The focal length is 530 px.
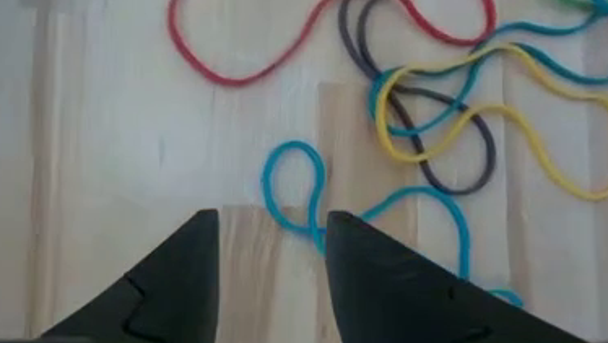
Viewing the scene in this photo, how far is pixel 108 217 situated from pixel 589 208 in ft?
0.679

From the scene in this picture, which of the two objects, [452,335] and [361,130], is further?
[361,130]

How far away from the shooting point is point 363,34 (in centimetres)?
21.1

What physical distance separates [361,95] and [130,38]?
0.091m

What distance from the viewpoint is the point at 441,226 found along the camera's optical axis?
221mm

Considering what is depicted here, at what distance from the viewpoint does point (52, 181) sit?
0.535ft

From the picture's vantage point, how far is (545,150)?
24.5 cm

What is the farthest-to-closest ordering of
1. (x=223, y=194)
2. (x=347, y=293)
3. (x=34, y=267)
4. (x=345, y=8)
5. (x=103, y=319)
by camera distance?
(x=345, y=8) > (x=223, y=194) > (x=34, y=267) > (x=347, y=293) > (x=103, y=319)

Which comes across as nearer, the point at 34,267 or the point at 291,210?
the point at 34,267

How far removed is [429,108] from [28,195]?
15.6cm

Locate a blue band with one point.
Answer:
(296, 184)

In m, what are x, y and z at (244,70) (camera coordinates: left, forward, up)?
(0.022, 0.192, 0.037)

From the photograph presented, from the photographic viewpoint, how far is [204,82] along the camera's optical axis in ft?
0.609

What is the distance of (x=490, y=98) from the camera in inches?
9.27

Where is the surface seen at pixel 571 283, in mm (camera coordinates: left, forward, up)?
(-113, 246, -47)

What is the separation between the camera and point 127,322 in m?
0.060

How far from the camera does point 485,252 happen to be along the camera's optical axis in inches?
9.01

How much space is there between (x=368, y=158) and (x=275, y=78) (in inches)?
1.88
